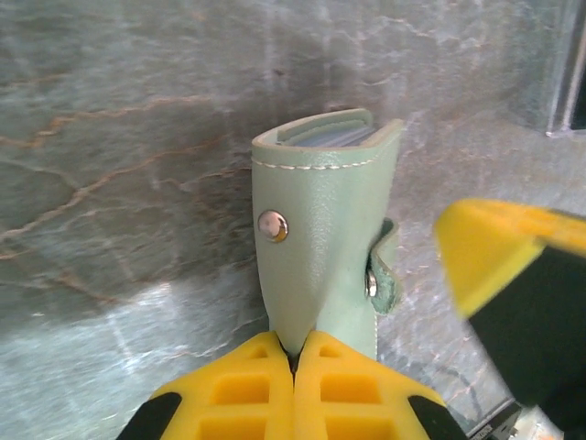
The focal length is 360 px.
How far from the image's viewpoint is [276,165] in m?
0.070

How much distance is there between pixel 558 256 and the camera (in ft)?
0.331

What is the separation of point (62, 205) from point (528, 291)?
0.129 m

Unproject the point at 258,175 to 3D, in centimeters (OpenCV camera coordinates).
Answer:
(-0.6, -0.9, 7.5)

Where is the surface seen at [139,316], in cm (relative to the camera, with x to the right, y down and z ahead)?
(-4.3, 2.7, 10.3)

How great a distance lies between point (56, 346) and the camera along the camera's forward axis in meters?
0.092

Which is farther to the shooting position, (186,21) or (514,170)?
(514,170)

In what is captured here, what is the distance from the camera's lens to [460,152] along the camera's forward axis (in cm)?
17.5

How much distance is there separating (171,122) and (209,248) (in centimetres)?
3.9

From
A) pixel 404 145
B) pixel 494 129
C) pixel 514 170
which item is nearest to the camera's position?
pixel 404 145

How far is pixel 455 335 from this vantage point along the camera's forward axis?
0.830 feet

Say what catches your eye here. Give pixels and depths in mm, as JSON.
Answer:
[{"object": "credit cards", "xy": [324, 137], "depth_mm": 103}, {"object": "small sage-green leather card holder", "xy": [320, 229], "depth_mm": 76}]

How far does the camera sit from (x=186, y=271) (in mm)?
107

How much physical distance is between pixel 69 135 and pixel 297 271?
0.058 m

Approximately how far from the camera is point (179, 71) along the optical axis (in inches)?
3.43

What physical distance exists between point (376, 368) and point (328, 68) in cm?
8.8

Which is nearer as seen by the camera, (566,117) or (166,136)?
(166,136)

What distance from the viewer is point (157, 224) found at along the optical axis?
0.318 feet
